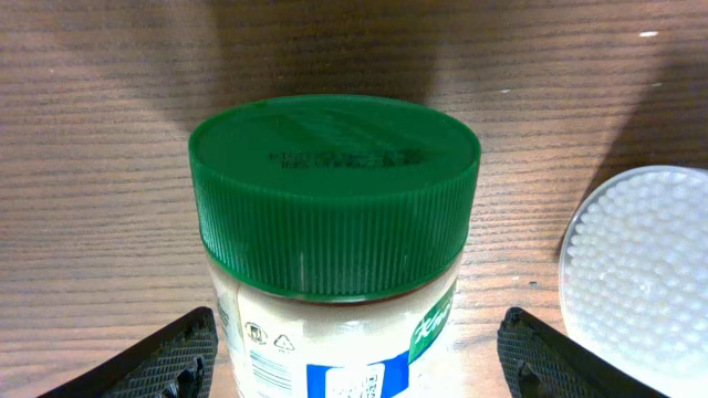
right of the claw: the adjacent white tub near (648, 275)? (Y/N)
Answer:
Y
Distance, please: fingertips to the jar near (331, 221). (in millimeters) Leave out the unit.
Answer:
46
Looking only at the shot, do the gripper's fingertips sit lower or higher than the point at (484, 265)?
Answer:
lower
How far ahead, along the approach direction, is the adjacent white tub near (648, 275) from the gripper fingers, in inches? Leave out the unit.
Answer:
0.7
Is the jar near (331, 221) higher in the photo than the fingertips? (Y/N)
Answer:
Y
